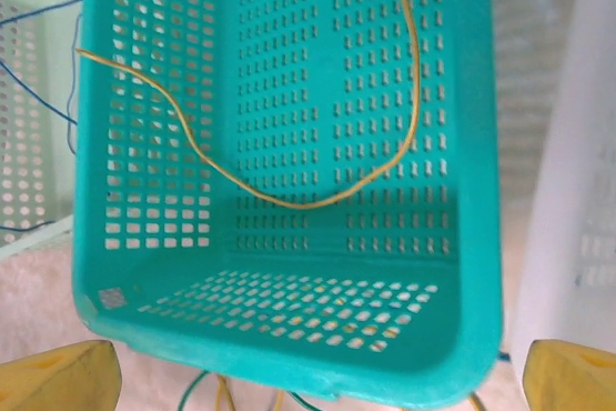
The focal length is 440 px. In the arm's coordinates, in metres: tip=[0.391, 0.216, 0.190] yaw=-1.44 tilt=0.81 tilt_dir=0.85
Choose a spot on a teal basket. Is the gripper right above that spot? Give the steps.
Teal basket: at (365, 297)
Spot straight below the gripper: (503, 294)
Error right in the image ≈ -0.061 m
Error up in the image ≈ -0.001 m
Image right, in the arm's axes = (cos(yaw), sin(yaw)) = (cos(-1.44), sin(-1.44)) = (0.130, -0.991)
Image up, in the arm's axes = (-sin(yaw), cos(yaw)) = (0.991, 0.130)
Move = error right * image right + error up * image up = -0.061 * (0.130, -0.991) + (-0.001) * (0.991, 0.130) = (-0.009, 0.060) m
Goal = tip + move = (0.391, 0.216) + (-0.009, 0.060) = (0.382, 0.276) m
Distance to move = sqrt((-0.009)^2 + 0.060^2) = 0.061 m
Lined up (within 0.02 m)? 0.061 >= 0.02, so no
